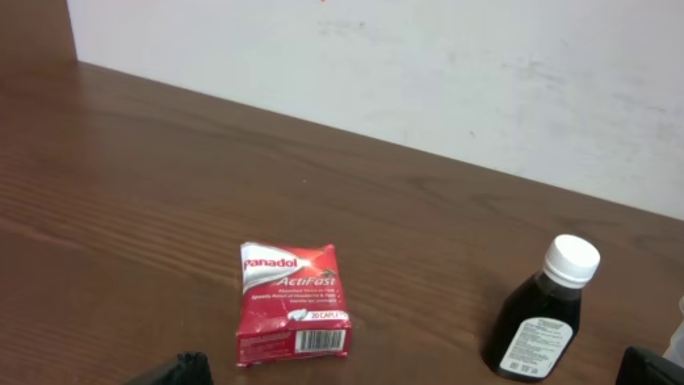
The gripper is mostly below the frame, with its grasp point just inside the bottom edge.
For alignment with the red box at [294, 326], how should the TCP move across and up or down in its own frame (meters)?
0.068 m left, 0.104 m down.

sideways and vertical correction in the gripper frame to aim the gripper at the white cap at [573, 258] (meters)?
0.101 m right, 0.060 m down.

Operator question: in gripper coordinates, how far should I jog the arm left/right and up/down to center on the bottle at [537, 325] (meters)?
0.086 m right, 0.111 m down.

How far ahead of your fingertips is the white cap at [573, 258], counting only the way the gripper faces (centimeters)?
14.8 cm.

